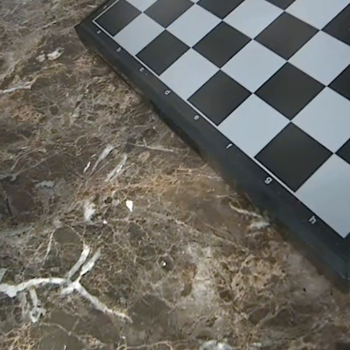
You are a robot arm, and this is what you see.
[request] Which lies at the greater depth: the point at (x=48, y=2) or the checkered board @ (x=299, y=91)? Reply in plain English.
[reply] Depth comparison of the point at (x=48, y=2) and the checkered board @ (x=299, y=91): the farther is the point at (x=48, y=2).
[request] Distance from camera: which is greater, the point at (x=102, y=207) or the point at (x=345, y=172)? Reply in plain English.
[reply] Of the point at (x=102, y=207) and the point at (x=345, y=172), the one with the larger depth is the point at (x=102, y=207).
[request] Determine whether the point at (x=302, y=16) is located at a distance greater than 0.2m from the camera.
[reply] yes
